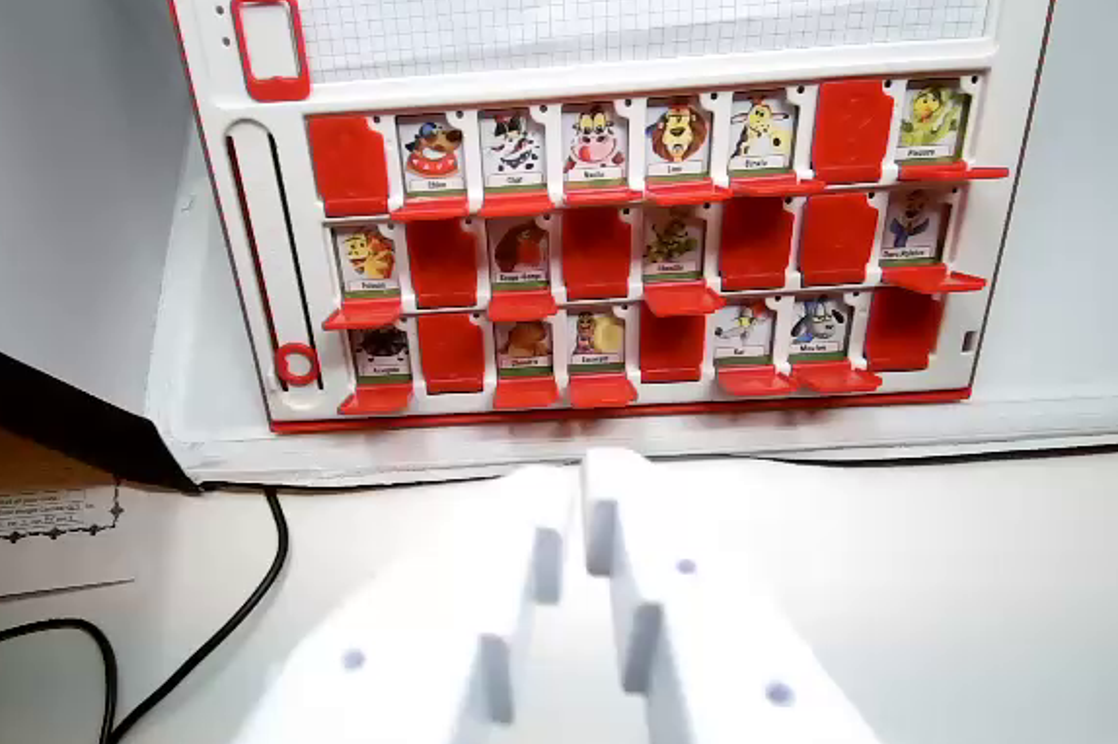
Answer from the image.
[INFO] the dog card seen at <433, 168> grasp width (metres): 0.023
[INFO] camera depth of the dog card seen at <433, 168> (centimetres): 26.8
